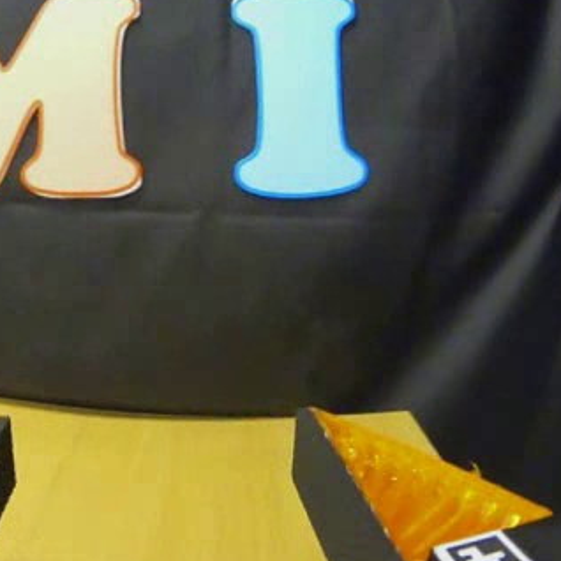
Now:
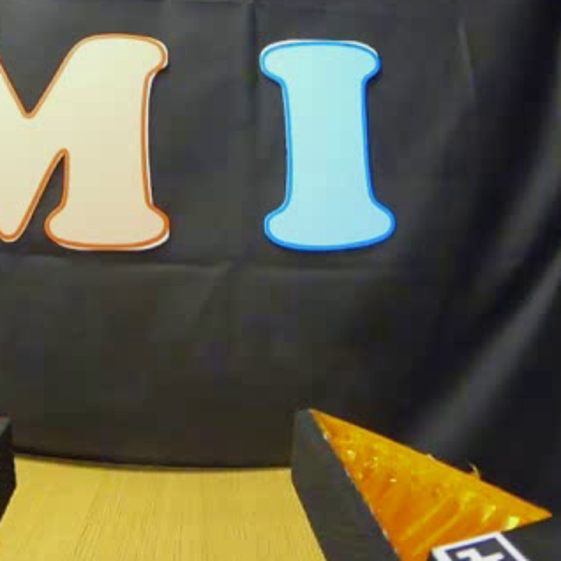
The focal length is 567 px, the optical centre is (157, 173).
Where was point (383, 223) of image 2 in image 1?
[356, 171]
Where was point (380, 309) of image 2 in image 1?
[356, 258]
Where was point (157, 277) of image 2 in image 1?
[131, 224]
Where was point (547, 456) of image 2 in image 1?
[536, 413]
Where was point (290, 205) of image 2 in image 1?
[261, 152]
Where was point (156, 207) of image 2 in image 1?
[128, 155]
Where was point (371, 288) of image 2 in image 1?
[346, 236]
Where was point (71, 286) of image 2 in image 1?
[47, 234]
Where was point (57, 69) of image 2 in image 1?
[31, 23]
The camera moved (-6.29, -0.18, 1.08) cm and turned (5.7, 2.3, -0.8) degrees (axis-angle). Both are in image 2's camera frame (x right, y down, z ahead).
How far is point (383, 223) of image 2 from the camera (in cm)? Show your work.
In image 1: (356, 171)
Lens distortion: too large to triangulate
Estimated depth: about 68.7 cm
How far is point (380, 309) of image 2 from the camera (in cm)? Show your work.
In image 1: (356, 258)
Lens distortion: too large to triangulate
Estimated depth: about 67.9 cm
